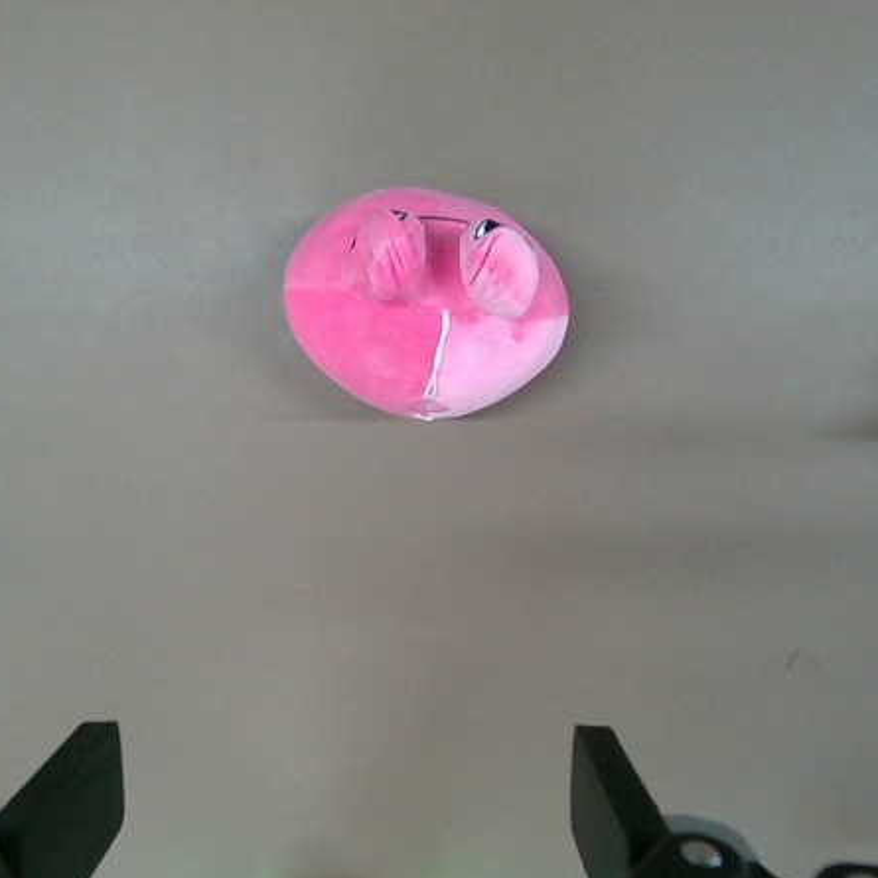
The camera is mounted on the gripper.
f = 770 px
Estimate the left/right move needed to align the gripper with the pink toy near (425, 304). Right: 0.027 m.
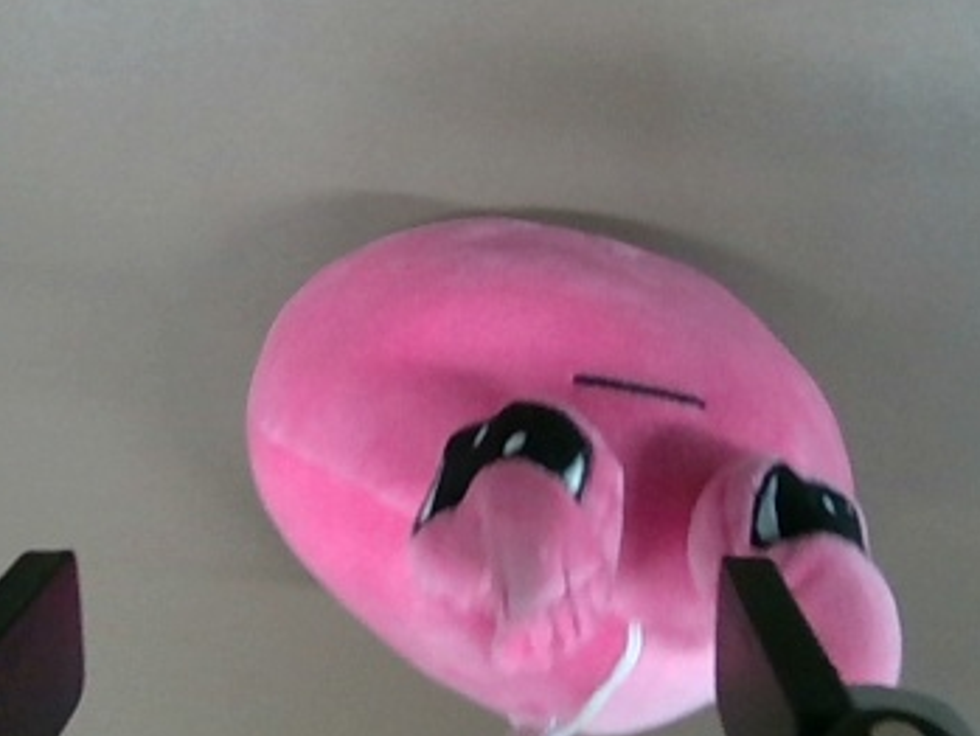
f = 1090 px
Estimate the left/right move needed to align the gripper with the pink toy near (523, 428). Right: 0.023 m.
